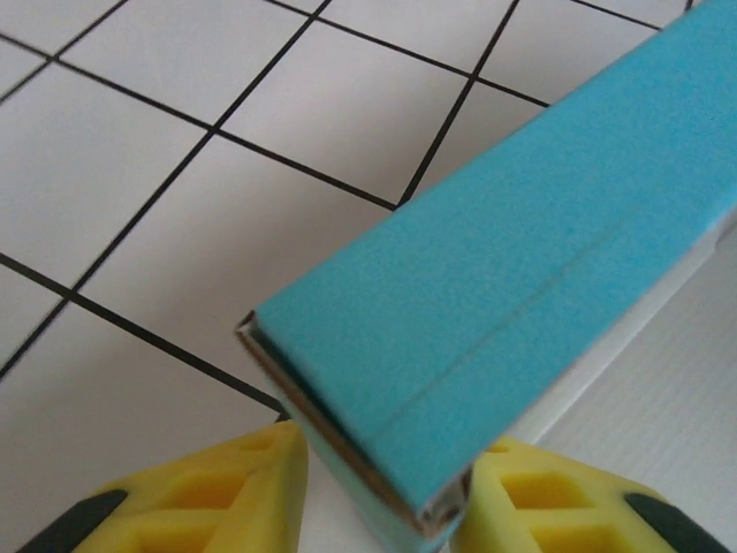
[request] Is the spot at column 91, row 303 at less than 10 cm from the camera? (yes/no)
[reply] No
[request] Compare the spot at column 665, row 346 with the spot at column 508, row 477: which one is closer to the camera?
[reply] spot at column 508, row 477
[request] From this vantage point, how far off is the spot at column 293, row 254? Give it in centimetres. Digits only.
[reply] 19.5
[request] Depth check: is the spot at column 142, row 272 in front of the spot at column 462, row 38 from the camera's point of view? (yes/no)
[reply] Yes
